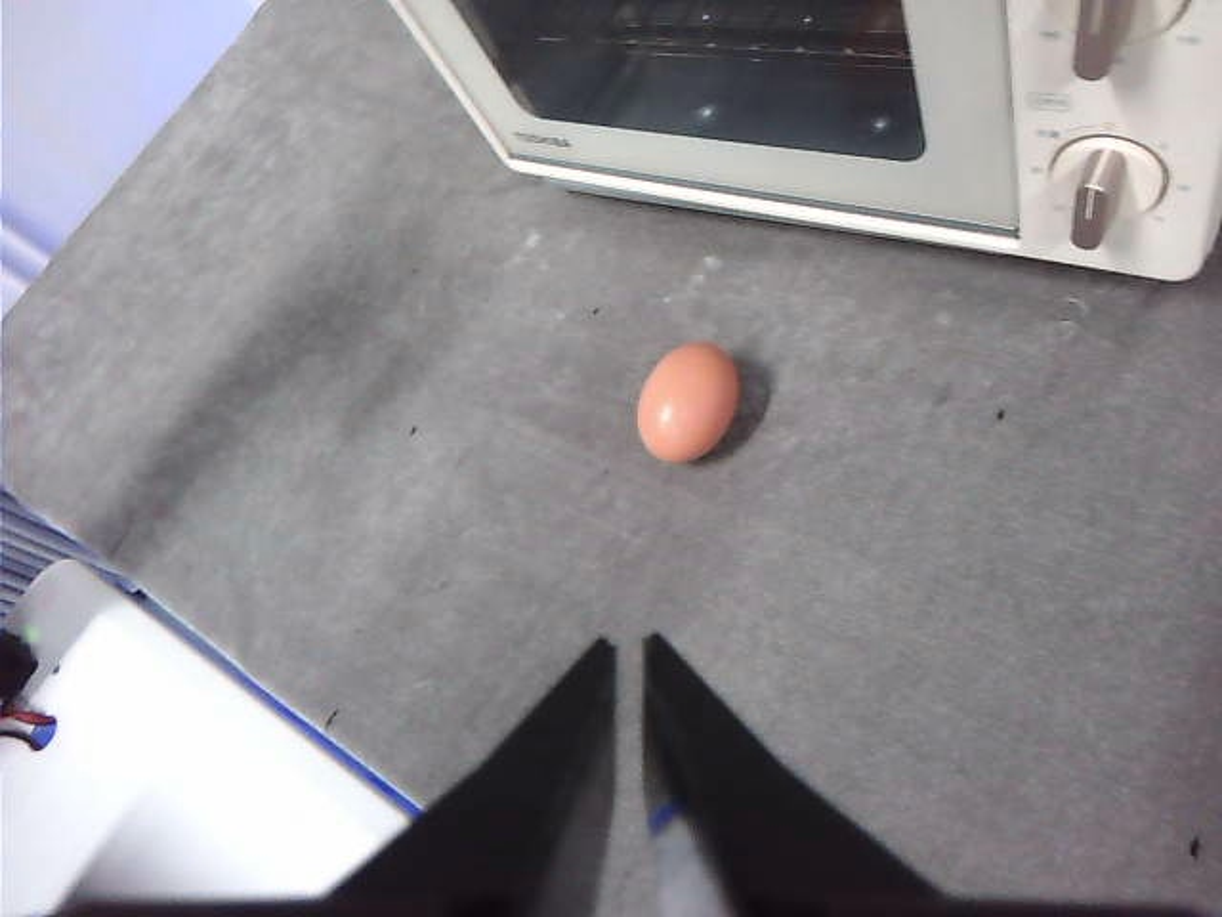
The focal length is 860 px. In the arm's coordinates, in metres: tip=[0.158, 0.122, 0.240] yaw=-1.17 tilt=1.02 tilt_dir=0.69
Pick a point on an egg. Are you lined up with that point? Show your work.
Egg: at (690, 392)
Spot straight below the gripper: (903, 876)
Gap right in the image ~ -0.051 m
Gap up in the image ~ 0.189 m
Image right, in the arm's axes = (cos(yaw), sin(yaw)) = (cos(-1.17), sin(-1.17)) = (0.390, -0.921)
Image up, in the arm's axes = (-sin(yaw), cos(yaw)) = (0.921, 0.390)
Move = gap right * image right + gap up * image up = -0.051 * (0.390, -0.921) + 0.189 * (0.921, 0.390) = (0.154, 0.121) m
Target = tip + move = (0.158, 0.122) + (0.154, 0.121) = (0.312, 0.243) m
Length of the move = sqrt(0.154**2 + 0.121**2) = 0.196 m
Lined up (within 0.02 m)? 0.196 >= 0.02, so no
